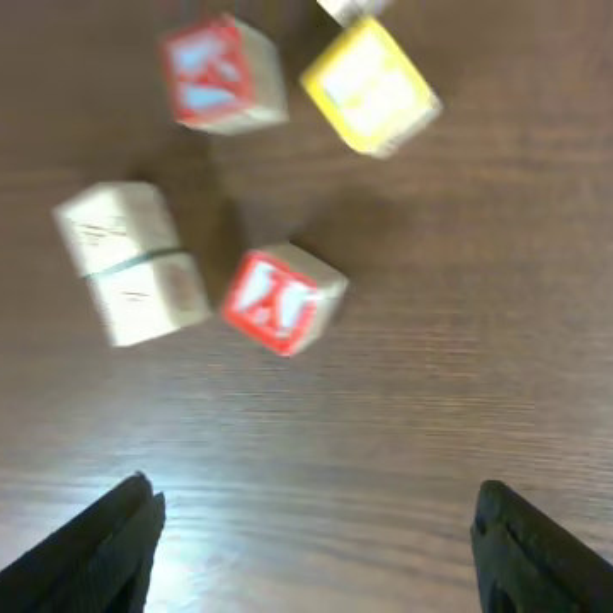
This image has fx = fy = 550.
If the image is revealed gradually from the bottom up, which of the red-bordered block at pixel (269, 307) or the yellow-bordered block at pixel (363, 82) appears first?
The red-bordered block

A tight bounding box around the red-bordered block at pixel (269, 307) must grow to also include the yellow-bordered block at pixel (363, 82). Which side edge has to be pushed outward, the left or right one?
Right

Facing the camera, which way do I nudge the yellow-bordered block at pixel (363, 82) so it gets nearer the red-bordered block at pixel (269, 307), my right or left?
Right

